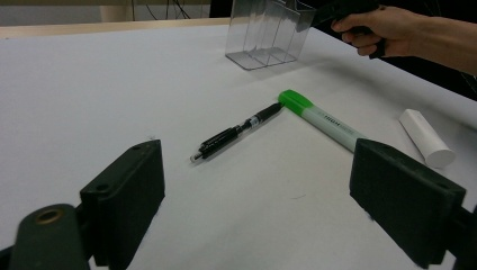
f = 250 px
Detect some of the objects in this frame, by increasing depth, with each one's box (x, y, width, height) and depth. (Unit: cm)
- black pen: [190, 102, 92, 60], 23.0 cm
- white cylinder: [399, 109, 57, 59], 26.3 cm
- green marker: [278, 90, 89, 63], 30.4 cm
- clear plastic organizer: [225, 0, 90, 70], 36.4 cm

